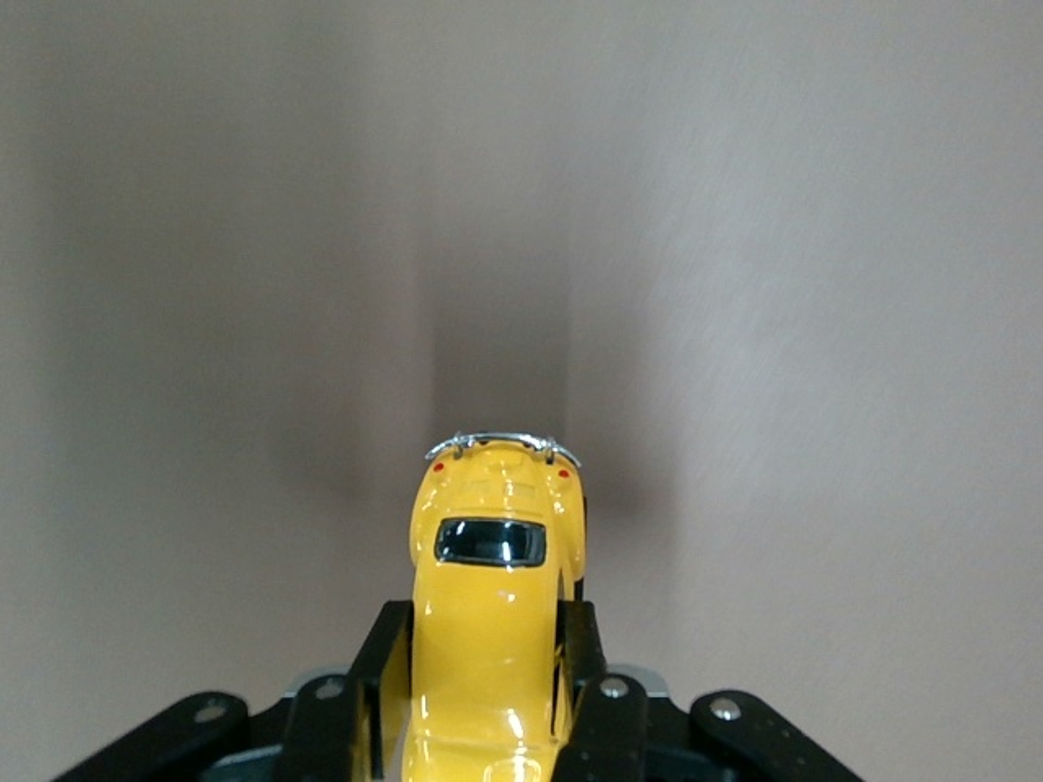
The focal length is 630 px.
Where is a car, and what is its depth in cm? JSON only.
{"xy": [489, 556], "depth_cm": 14.8}
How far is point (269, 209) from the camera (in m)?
0.219
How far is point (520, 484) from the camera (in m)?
0.156
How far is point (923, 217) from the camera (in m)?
0.192
